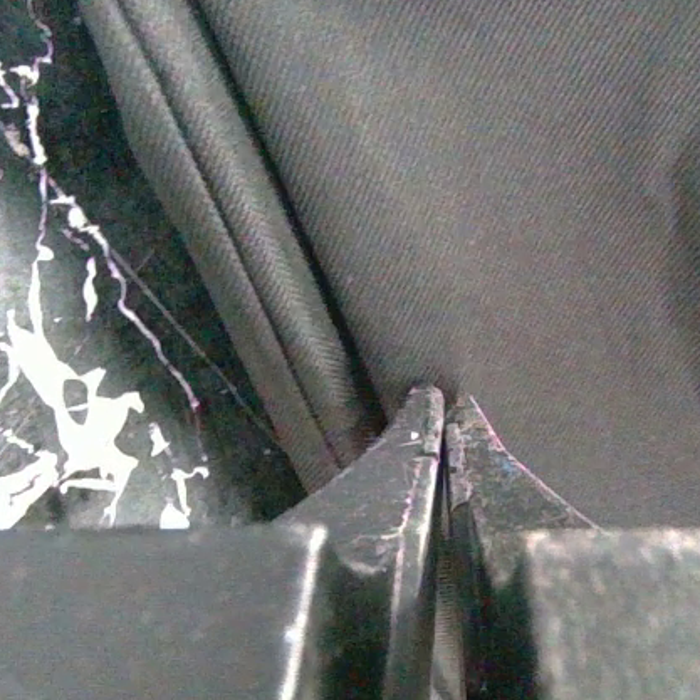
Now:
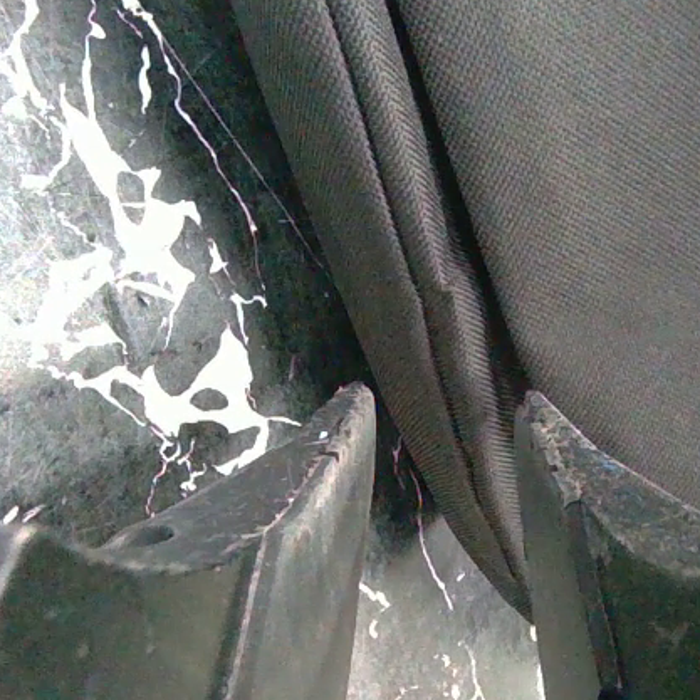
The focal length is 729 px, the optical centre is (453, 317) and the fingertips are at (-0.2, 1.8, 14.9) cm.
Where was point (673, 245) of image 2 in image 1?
[574, 424]
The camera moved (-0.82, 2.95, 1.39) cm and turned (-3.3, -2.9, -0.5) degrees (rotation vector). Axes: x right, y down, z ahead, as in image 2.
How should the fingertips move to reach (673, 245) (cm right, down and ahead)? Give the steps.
Same point in image 1: (574, 424)
Lens distortion: small
With the camera's turn undone = (574, 424) rotated by (3.3, 2.9, 0.5) degrees = (611, 383)
Shift in y = 383 - 245 = 138 px
Pixels from centre = 383 - 317 = 66 px
Depth = (focal length × move down - pixels from centre × move ahead) / shift = (729 × 2.95 - 66 × 1.39) / 138 = (2150.55 - 91.74) / 138 = 2058.81 / 138 = 14.9 cm
Right of the camera = (x - centre x) × depth / focal length = (673 - 453) × 14.9 / 729 = 4.5 cm
Down from the camera = (y - centre y) × depth / focal length = (245 - 317) × 14.9 / 729 = -1.5 cm
From the fingertips = (right, down, depth) - fingertips = (4.5, -1.5, 14.9) - (-0.2, 1.8, 14.9) = (4.7, -3.3, 0.0) cm
Between the fingers? no
